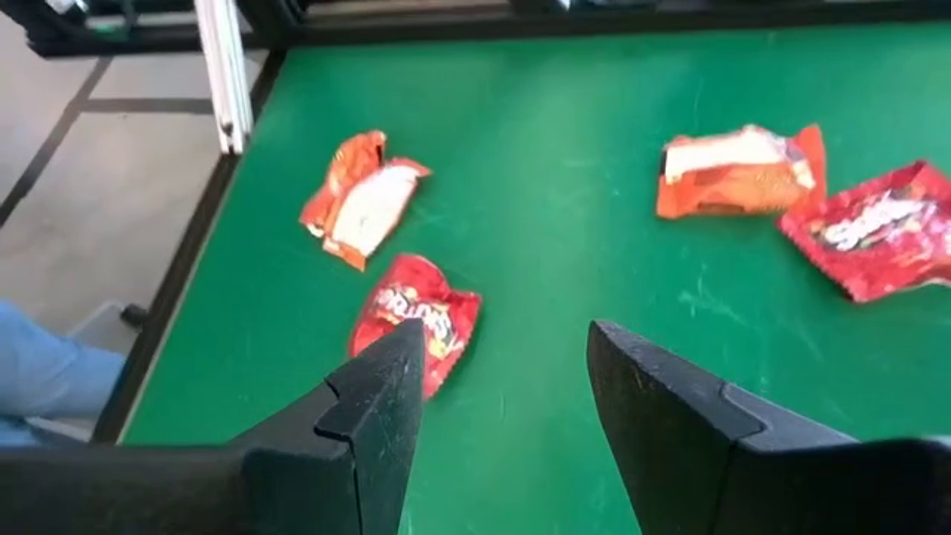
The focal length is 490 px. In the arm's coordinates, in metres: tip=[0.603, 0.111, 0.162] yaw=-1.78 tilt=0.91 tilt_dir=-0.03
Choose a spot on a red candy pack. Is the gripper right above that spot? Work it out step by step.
Red candy pack: at (872, 235)
Going straight down, the gripper lands at: (560, 453)
Offset right in the image ≈ 0.163 m
Offset up in the image ≈ 0.095 m
Image right, in the arm's axes = (cos(yaw), sin(yaw)) = (cos(-1.78), sin(-1.78)) = (-0.208, -0.978)
Image up, in the arm's axes = (-sin(yaw), cos(yaw)) = (0.978, -0.208)
Move = offset right * image right + offset up * image up = 0.163 * (-0.208, -0.978) + 0.095 * (0.978, -0.208) = (0.059, -0.179) m
New position = tip + move = (0.603, 0.111) + (0.059, -0.179) = (0.662, -0.068) m
Length of the move = sqrt(0.059^2 + (-0.179)^2) = 0.188 m
Lined up (within 0.02 m)? 0.188 >= 0.02, so no
